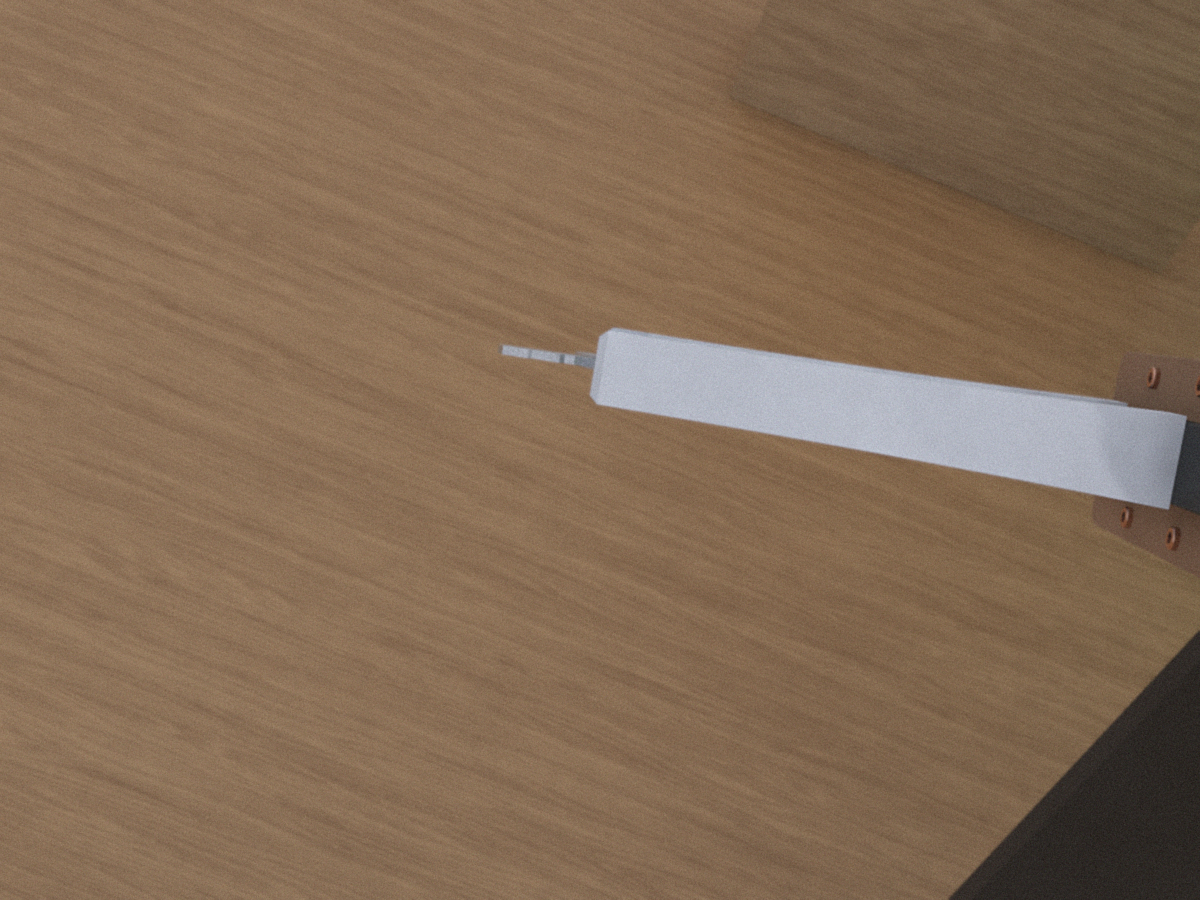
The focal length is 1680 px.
If I drew a straight line from the spot at [353, 643] to the spot at [143, 509], how long would it be, in m?
=> approximately 0.25 metres
From where this photo was taken, how far away is the spot at [1039, 376], in m?
=> approximately 2.14 metres
If you measured from the camera, would the spot at [353, 643] or the spot at [1106, 430] be closer?
=> the spot at [1106, 430]
